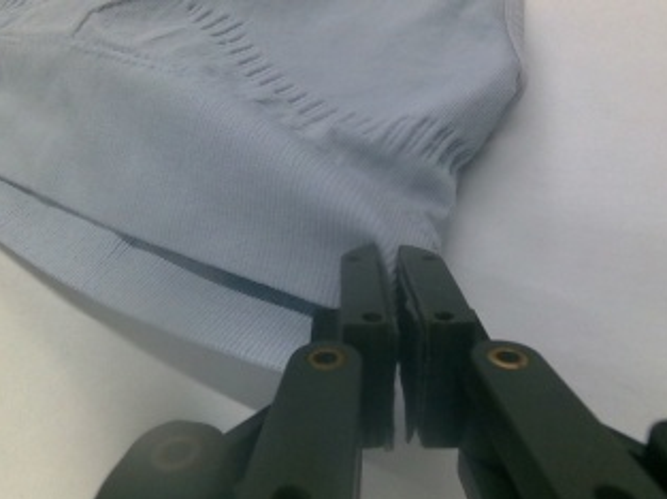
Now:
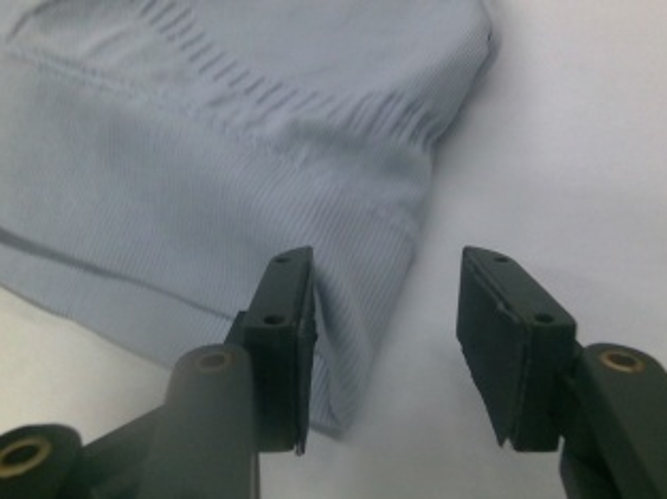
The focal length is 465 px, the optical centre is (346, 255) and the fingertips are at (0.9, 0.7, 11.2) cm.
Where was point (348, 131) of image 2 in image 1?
[382, 146]
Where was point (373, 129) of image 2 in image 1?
[406, 147]
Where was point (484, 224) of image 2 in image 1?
[503, 249]
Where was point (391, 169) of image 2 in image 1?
[418, 186]
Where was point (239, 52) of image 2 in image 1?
[284, 66]
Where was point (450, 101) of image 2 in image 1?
[479, 131]
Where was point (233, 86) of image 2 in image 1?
[278, 93]
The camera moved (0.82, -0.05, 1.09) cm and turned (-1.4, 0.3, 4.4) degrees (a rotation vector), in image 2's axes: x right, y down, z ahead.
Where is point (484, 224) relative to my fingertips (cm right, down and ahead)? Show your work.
Match in image 1: (503, 249)
Lens distortion: small
With the camera's turn undone = (503, 249) rotated by (1.4, -0.3, -4.4) degrees = (499, 226)
Disparity in x = 499 − 484 = 15 px
Pixels from centre = 499 − 346 = 153 px
Depth = (focal length × move right − pixels from centre × move ahead) / disparity = (465 × 0.82 − 153 × 1.09) / 15 = (381.3 − 166.77) / 15 = 214.53 / 15 = 14.3 cm
Right of the camera = (x − centre x) × depth / focal length = (484 − 346) × 14.3 / 465 = 4.2 cm
Down from the camera = (y − centre y) × depth / focal length = (224 − 255) × 14.3 / 465 = -1.0 cm
Offset = (right, down, depth) − fingertips = (4.2, -1.0, 14.3) − (0.9, 0.7, 11.2) = (3.3, -1.7, 3.1) cm
Is that point where the fingertips would close? no
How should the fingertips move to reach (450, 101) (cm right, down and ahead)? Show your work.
Match in image 1: (479, 131)
Lens distortion: small
With the camera's turn undone = (479, 131) rotated by (1.4, -0.3, -4.4) degrees = (467, 109)
Disparity in x = 467 − 450 = 17 px
Pixels from centre = 467 − 346 = 121 px
Depth = (focal length × move right − pixels from centre × move ahead) / disparity = (465 × 0.82 − 121 × 1.09) / 17 = (381.3 − 131.89) / 17 = 249.41 / 17 = 14.7 cm
Right of the camera = (x − centre x) × depth / focal length = (450 − 346) × 14.7 / 465 = 3.3 cm
Down from the camera = (y − centre y) × depth / focal length = (101 − 255) × 14.7 / 465 = -4.9 cm
Offset = (right, down, depth) − fingertips = (3.3, -4.9, 14.7) − (0.9, 0.7, 11.2) = (2.4, -5.6, 3.5) cm
Is that point where the fingertips would close? no
